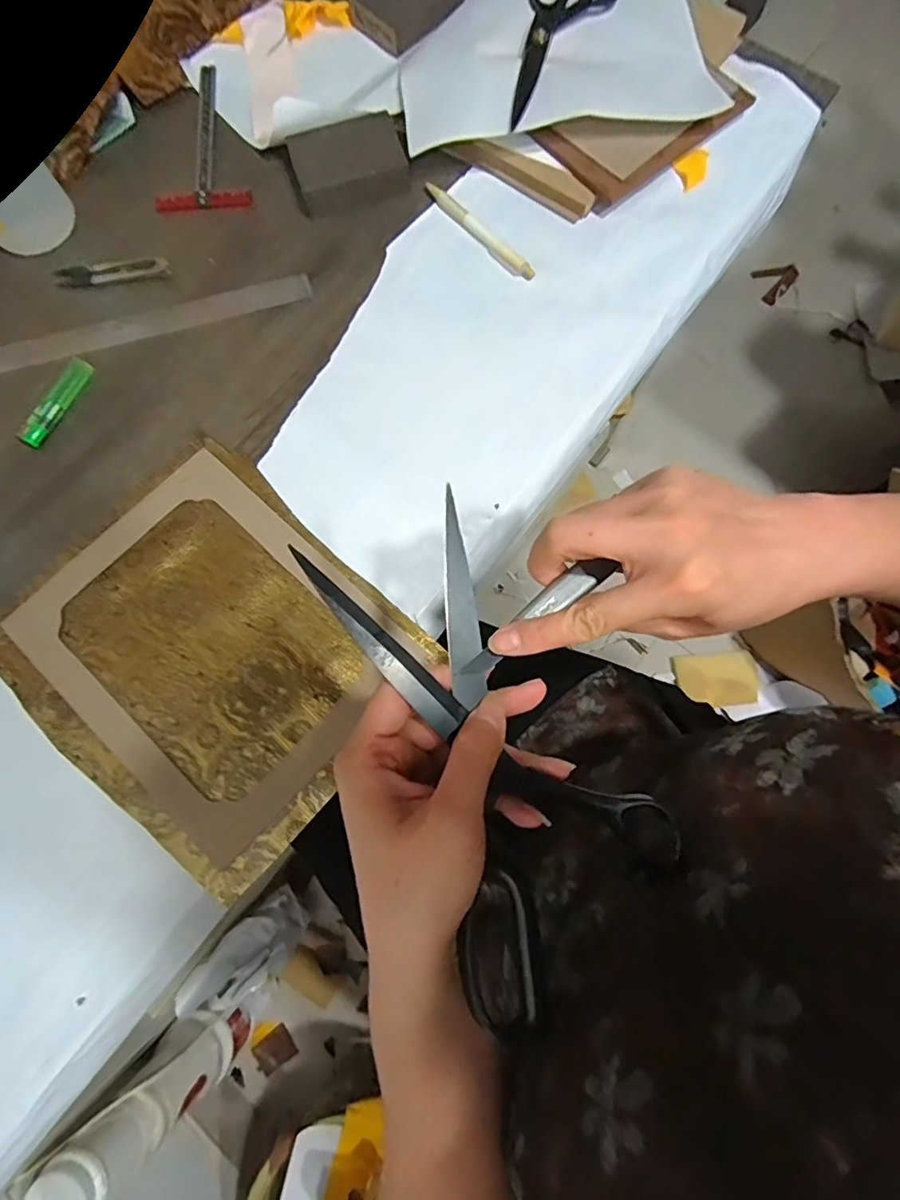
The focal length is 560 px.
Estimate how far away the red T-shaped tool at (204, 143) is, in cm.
52.7
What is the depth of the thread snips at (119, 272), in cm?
49.2
